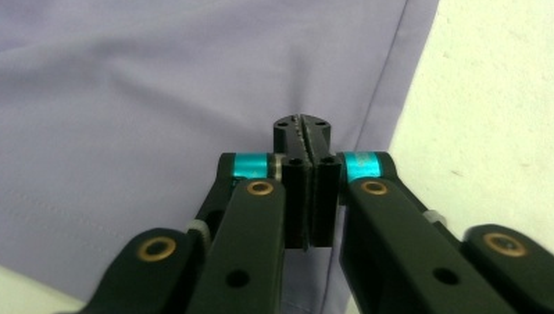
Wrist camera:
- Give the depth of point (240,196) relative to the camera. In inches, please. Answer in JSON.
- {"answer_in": 3}
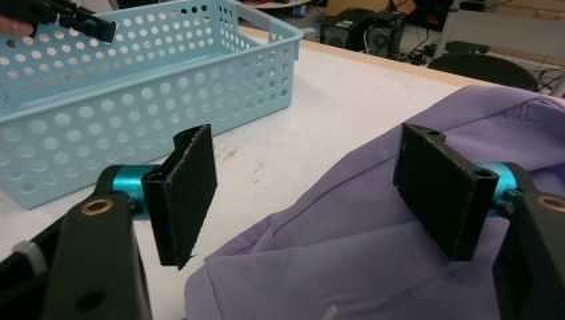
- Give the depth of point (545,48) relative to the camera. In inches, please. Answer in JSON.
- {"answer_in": 54}
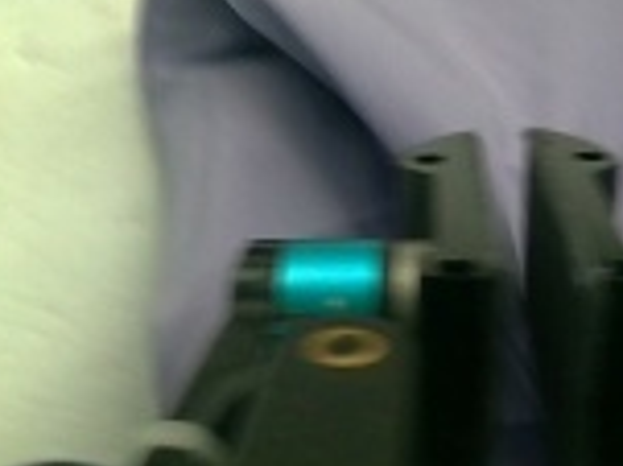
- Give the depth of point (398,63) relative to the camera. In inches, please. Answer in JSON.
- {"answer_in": 6}
